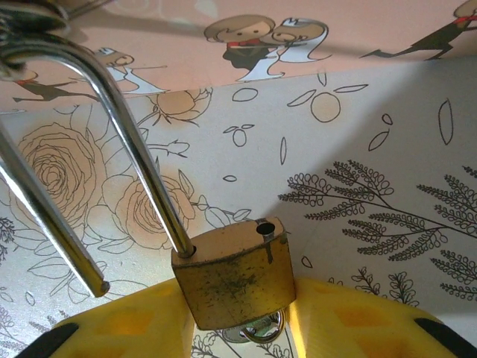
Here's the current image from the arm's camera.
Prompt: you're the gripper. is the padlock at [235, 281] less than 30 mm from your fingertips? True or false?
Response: True

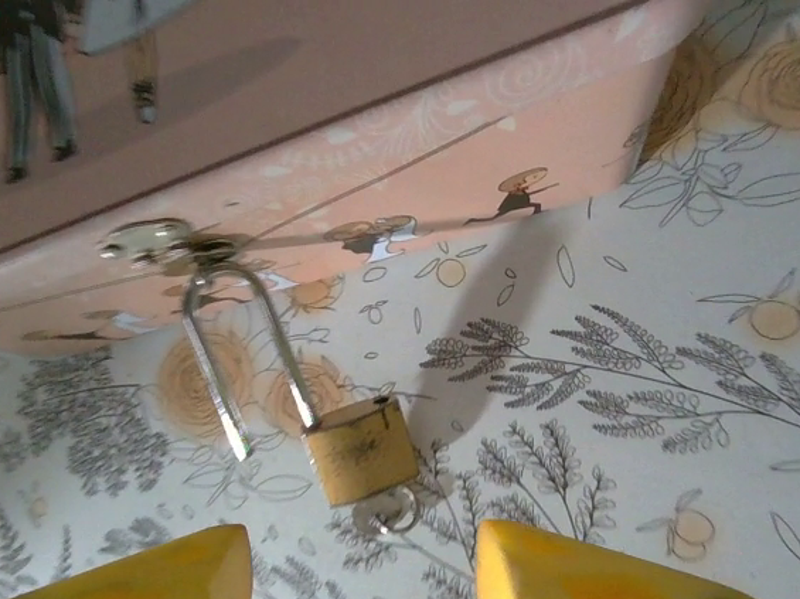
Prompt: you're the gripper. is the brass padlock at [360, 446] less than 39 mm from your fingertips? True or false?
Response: False

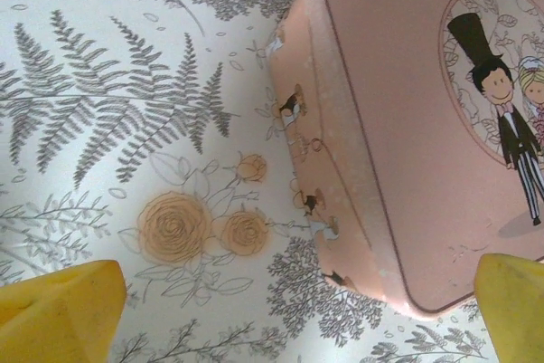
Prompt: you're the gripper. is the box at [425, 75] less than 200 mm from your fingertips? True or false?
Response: True

